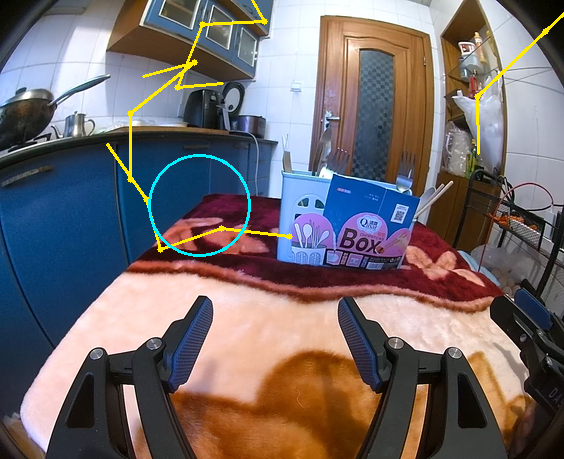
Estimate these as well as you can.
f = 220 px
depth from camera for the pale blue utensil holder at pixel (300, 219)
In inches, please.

Approximately 9.9in.

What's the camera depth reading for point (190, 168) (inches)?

Approximately 30.6in.

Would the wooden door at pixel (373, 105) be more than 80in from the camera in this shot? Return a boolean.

False

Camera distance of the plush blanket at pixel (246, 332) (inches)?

Approximately 6.4in.

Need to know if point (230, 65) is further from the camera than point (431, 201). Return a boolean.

True

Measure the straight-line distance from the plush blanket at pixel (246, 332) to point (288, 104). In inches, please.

Approximately 63.7in.

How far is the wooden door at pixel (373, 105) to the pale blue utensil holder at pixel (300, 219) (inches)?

Approximately 56.7in.

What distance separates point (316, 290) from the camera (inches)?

Approximately 8.7in.

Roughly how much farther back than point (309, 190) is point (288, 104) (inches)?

Approximately 44.6in.

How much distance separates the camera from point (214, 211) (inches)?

Approximately 16.9in.

